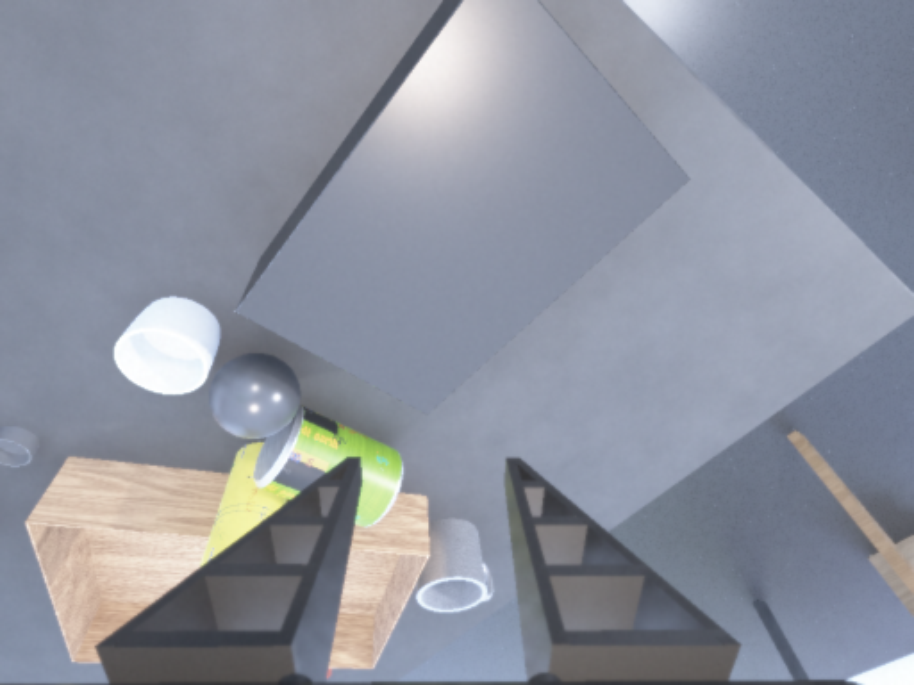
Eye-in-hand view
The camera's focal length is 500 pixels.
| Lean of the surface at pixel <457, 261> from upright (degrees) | 90 |
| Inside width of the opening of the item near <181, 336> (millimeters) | 56 |
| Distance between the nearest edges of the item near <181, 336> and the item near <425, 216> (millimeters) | 62 |
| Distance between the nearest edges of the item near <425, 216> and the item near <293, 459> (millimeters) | 89 |
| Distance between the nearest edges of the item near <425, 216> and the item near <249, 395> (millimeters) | 57 |
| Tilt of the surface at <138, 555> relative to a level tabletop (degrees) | 0 |
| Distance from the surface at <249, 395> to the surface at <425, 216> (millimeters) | 190 |
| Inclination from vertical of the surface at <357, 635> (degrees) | 0 |
